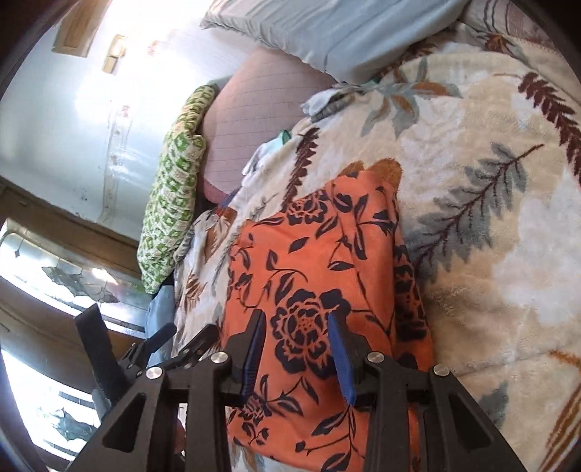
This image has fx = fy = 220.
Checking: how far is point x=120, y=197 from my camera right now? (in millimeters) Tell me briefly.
Point x=120, y=197 sits 972 mm from the camera.
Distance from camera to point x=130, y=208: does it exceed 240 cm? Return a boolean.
false
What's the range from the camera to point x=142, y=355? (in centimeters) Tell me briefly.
The camera is separated from point x=142, y=355 by 20.3 cm.
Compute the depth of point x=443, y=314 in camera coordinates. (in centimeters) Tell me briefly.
From the lens, point x=443, y=314 is about 13.2 cm away.
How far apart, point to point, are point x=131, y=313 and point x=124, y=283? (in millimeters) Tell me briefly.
Between point x=131, y=313 and point x=124, y=283, the distance is 186 mm.
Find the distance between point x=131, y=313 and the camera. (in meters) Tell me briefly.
Point x=131, y=313 sits 1.030 m from the camera.
